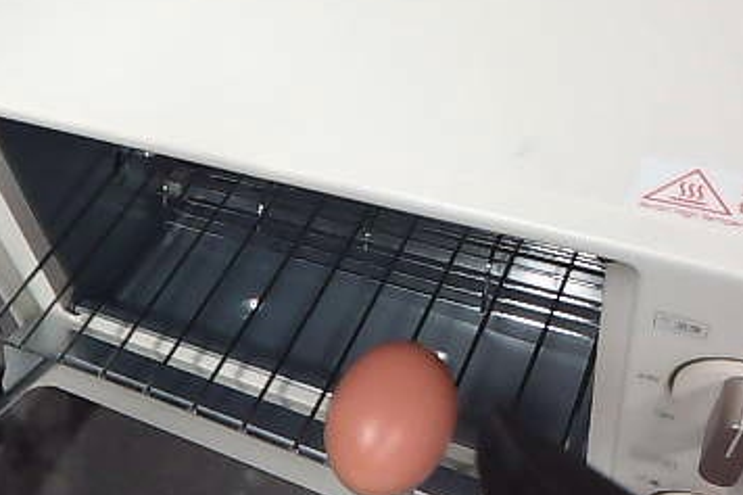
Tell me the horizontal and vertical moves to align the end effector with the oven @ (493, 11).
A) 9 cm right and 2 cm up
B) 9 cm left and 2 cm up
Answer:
A
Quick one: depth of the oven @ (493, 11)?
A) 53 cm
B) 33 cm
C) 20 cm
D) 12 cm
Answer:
B
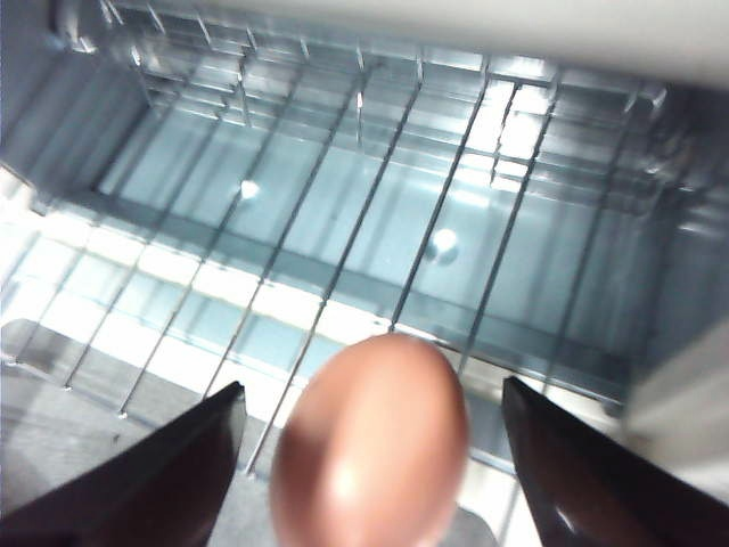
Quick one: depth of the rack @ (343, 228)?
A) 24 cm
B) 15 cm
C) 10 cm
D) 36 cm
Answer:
A
